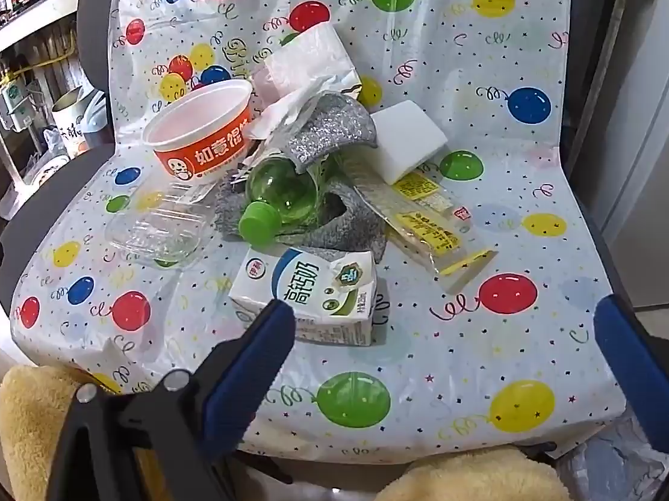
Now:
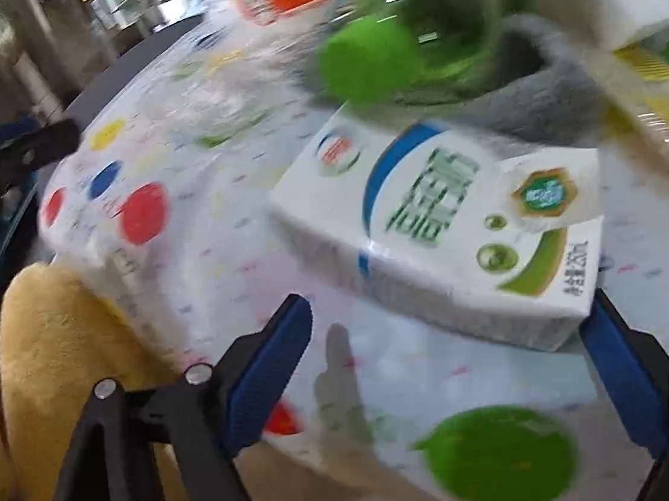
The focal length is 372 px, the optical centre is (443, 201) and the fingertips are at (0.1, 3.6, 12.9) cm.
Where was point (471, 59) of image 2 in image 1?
[310, 208]
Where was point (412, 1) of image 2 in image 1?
[278, 183]
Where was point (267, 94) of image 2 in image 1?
[196, 232]
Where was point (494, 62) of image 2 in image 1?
[322, 208]
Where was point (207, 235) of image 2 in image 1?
[181, 320]
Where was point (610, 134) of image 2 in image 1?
[392, 235]
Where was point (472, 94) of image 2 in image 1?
[312, 227]
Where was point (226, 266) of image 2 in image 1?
[199, 334]
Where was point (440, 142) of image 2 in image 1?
[300, 258]
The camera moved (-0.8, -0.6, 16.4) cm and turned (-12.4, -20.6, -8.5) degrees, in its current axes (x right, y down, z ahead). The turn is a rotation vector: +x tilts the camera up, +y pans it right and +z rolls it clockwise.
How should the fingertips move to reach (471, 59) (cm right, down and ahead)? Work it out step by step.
Same point in image 1: (310, 208)
Lens distortion: too large to triangulate
Estimated depth ~ 17.1 cm
Right of the camera ~ 1.3 cm
Down from the camera ~ -6.9 cm
From the fingertips = (right, down, depth) - fingertips = (1.3, -6.9, 17.1) - (0.1, 3.6, 12.9) = (1.2, -10.5, 4.2) cm
Is that point where the fingertips would close? no
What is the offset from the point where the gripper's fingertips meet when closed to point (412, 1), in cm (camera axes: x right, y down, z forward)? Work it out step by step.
Same point in image 1: (278, 183)
Lens distortion: too large to triangulate
Estimated depth ~ 14.4 cm
Right of the camera ~ -1.4 cm
Down from the camera ~ -8.7 cm
From the fingertips = (right, down, depth) - fingertips = (-1.4, -8.7, 14.4) - (0.1, 3.6, 12.9) = (-1.5, -12.3, 1.5) cm
Is that point where the fingertips would close? no
